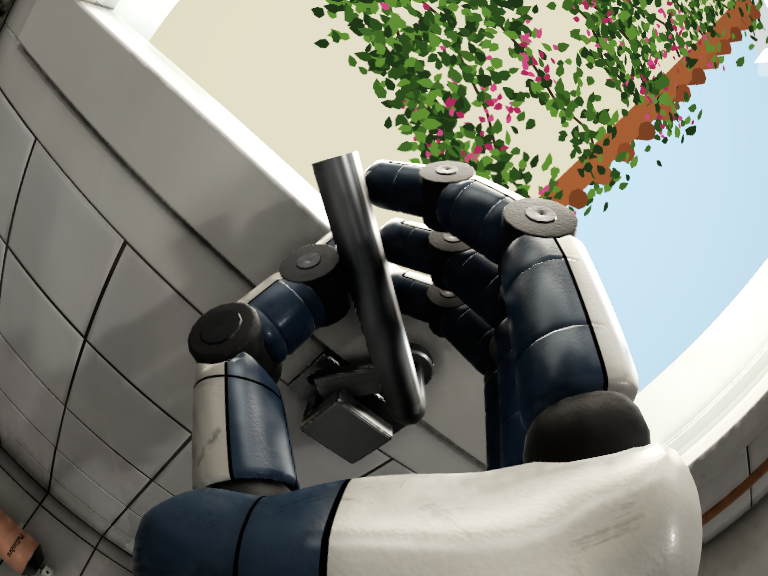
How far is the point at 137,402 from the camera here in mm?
207

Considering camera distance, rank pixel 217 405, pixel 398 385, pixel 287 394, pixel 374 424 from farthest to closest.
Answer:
pixel 287 394 → pixel 374 424 → pixel 398 385 → pixel 217 405

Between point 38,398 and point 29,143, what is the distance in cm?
23.0

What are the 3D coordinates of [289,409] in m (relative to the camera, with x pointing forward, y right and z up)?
(0.198, -0.054, -0.069)

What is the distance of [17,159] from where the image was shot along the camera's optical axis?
14.1 cm

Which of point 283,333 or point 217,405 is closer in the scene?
point 217,405

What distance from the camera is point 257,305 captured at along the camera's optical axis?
9.8 cm

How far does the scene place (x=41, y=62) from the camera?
0.378 ft

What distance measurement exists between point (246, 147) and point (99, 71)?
3.79 inches

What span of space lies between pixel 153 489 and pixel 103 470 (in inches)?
2.47

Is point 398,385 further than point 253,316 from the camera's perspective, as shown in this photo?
Yes

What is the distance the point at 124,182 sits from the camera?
0.149 metres

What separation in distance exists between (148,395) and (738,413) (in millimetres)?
466

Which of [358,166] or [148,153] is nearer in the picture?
[358,166]

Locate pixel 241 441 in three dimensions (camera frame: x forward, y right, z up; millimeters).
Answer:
(66, -28, -31)

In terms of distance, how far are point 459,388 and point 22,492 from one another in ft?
1.925

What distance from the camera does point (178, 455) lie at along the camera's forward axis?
22.6 cm

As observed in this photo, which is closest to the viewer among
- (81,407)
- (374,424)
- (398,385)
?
(398,385)

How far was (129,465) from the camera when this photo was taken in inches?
9.46

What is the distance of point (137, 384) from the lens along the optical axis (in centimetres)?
20.0

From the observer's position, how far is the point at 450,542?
27 millimetres

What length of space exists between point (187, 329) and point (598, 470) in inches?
7.78

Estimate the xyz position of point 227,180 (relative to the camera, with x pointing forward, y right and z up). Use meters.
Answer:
(0.144, -0.067, 0.046)
